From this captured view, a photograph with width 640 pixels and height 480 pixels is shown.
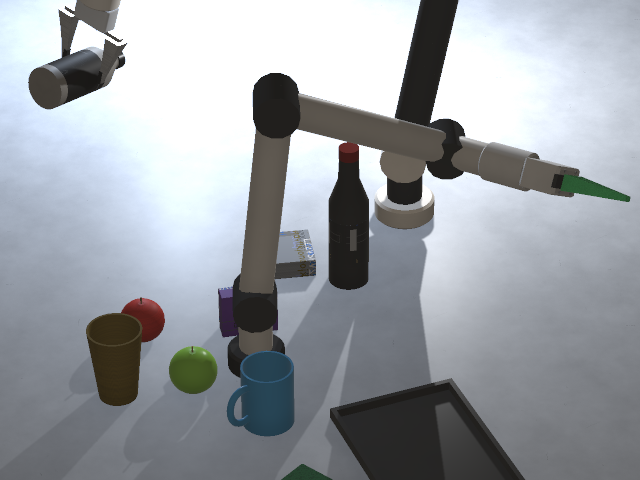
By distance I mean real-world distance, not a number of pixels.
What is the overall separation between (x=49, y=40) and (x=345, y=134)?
3.588ft

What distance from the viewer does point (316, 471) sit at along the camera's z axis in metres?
3.138

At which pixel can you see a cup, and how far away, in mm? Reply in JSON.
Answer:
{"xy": [115, 356], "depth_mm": 3240}

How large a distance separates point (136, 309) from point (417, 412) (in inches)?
17.16

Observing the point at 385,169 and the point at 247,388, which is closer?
the point at 247,388

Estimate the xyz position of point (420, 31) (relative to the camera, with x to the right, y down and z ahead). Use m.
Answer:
(0.148, -0.307, 3.486)

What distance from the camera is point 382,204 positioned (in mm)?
3656

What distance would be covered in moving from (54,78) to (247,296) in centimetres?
51.5

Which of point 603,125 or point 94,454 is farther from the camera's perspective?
point 603,125

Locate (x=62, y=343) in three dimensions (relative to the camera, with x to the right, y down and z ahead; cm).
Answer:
(-37.2, 15.0, 342.2)

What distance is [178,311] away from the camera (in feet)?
11.435

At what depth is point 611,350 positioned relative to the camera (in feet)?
11.156

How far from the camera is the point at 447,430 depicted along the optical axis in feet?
10.652

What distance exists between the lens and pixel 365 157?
12.576 feet

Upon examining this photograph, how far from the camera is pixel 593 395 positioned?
3.314 metres

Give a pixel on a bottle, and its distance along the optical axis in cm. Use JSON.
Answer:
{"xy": [69, 77], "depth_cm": 356.0}

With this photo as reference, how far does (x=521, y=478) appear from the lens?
3141mm

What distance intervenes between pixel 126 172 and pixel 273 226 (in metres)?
0.638

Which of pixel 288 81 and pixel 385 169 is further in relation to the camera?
pixel 385 169
